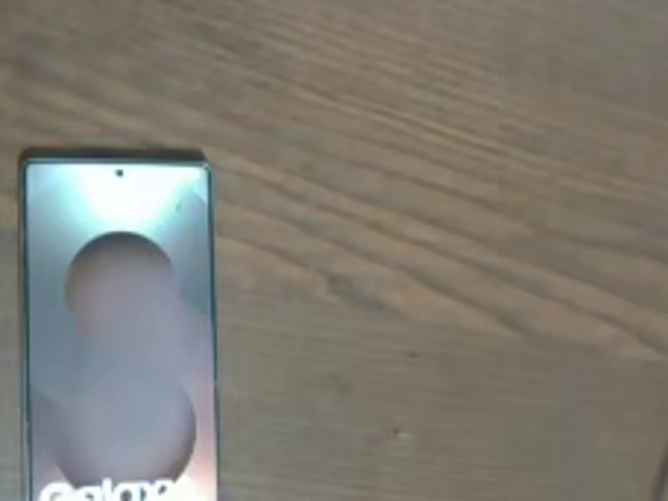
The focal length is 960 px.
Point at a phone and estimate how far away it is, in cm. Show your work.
Location: (115, 206)
Endpoints: (26, 372), (216, 368)
Apparent size = sqrt((216 - 26)^2 + (372 - 368)^2) = 190 px
Actual size: about 7.8 cm
Depth = focal length * actual size / apparent size = 960 * 7.8 / 190 = 39.4 cm
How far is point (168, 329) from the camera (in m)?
0.387
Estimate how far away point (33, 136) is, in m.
0.374
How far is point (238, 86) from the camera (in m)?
0.410
